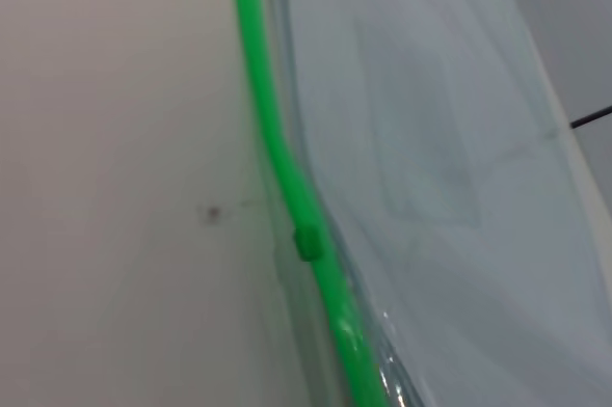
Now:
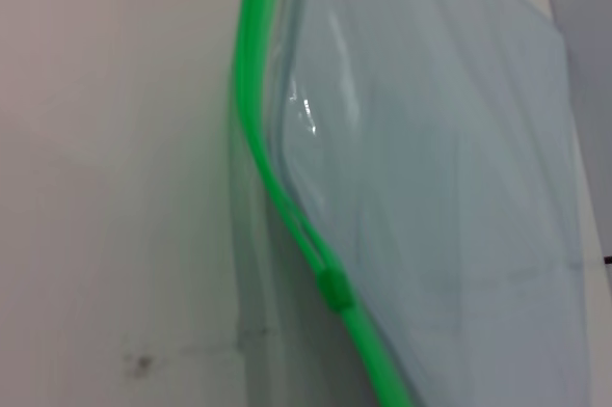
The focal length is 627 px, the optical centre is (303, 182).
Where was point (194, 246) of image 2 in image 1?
[232, 117]
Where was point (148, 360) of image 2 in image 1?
[216, 210]
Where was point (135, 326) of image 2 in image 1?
[200, 182]
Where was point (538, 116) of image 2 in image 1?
[492, 5]
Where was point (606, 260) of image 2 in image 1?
[572, 125]
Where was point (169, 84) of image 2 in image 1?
out of view
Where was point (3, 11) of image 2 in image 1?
out of view
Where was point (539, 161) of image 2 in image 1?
[500, 43]
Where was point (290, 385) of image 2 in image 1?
[335, 230]
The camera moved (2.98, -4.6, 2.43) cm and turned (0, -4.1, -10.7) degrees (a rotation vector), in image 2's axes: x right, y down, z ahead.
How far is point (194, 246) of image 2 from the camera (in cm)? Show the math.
Match in image 1: (232, 117)
Lens distortion: small
Without the rotation = (232, 117) rotated by (0, 4.1, 10.7) degrees = (290, 109)
Disparity in y = 109 - 246 = -137 px
Pixels from centre = 109 - 182 = -73 px
Depth = (focal length * move down - pixels from centre * move ahead) / disparity = (627 * (-4.6) - (-73) * 2.43) / (-137) = (-2884.2 - (-177.39)) / (-137) = -2706.81 / (-137) = 19.8 cm
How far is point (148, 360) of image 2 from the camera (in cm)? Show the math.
Match in image 1: (216, 210)
Lens distortion: small
Without the rotation = (216, 210) rotated by (0, 4.1, 10.7) degrees = (257, 197)
Disparity in y = 197 - 360 = -163 px
Pixels from centre = 197 - 182 = 15 px
Depth = (focal length * move down - pixels from centre * move ahead) / disparity = (627 * (-4.6) - 15 * 2.43) / (-163) = (-2884.2 - 36.45) / (-163) = -2920.65 / (-163) = 17.9 cm
